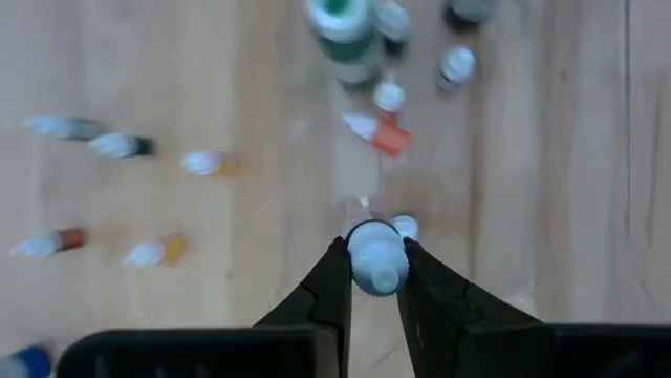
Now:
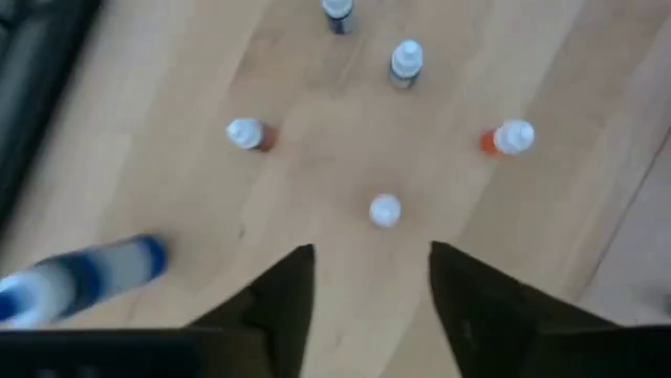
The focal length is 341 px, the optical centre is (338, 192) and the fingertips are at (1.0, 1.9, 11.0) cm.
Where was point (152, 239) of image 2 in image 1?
[33, 349]
